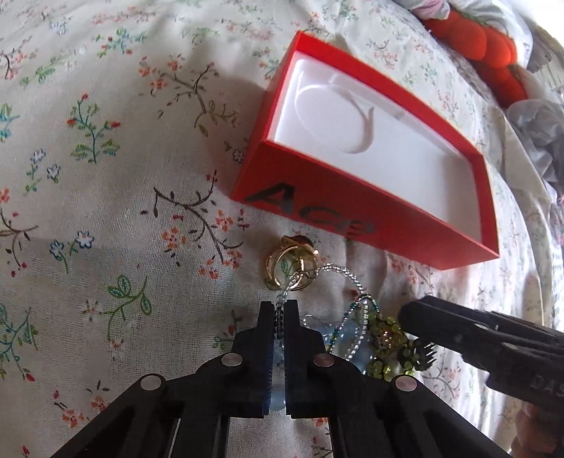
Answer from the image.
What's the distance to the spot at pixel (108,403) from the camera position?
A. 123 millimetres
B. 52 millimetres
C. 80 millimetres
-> C.
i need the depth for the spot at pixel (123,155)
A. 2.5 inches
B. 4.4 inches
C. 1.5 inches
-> B.
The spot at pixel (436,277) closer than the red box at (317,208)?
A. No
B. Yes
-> A.
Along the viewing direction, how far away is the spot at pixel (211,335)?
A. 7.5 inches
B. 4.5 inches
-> B.
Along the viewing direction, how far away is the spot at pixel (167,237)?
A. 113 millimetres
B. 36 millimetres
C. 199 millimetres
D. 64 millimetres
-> A.
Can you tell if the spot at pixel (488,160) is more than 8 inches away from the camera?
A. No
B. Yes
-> B.
